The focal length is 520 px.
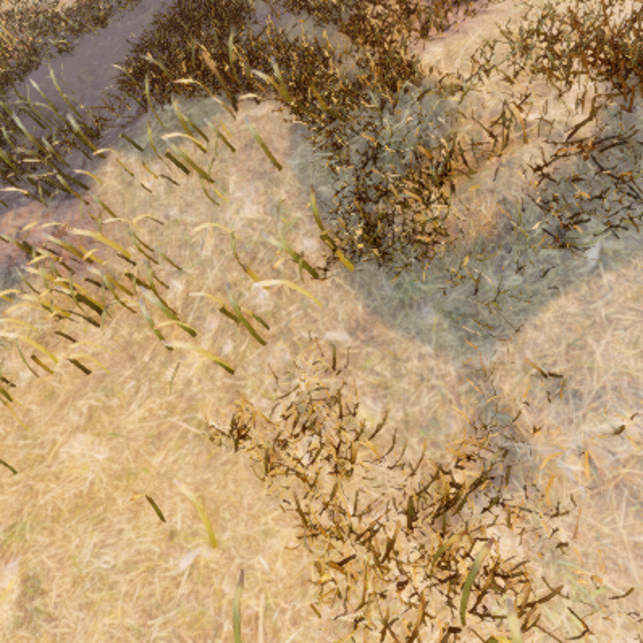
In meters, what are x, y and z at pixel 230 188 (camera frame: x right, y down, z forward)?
(-1.42, -2.08, 7.69)

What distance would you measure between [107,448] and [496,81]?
656 centimetres

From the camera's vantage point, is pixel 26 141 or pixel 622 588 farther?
pixel 26 141

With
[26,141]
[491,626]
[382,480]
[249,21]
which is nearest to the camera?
[491,626]

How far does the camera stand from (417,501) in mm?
5060

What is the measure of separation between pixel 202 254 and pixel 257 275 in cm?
104

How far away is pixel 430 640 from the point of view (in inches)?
176

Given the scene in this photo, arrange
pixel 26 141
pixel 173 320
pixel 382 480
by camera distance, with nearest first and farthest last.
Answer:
pixel 382 480, pixel 173 320, pixel 26 141

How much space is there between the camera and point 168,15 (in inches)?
395

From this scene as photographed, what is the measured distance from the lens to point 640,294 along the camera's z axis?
201 inches

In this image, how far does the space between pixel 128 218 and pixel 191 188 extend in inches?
47.4

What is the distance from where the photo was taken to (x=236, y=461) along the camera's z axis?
19.9 feet

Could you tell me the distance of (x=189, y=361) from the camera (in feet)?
23.2

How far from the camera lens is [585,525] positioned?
4898mm

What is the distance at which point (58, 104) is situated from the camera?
32.2 feet

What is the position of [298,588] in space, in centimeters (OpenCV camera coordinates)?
(-22, 228, 492)

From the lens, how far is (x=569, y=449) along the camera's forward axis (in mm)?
4953

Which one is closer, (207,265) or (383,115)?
(383,115)

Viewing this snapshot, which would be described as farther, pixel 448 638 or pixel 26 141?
pixel 26 141

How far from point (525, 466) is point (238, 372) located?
3.43m

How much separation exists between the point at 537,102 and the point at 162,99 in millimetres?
6243

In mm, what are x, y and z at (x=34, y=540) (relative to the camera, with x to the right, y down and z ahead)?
(-2949, 2187, 5538)

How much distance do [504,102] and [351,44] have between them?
3.40 meters
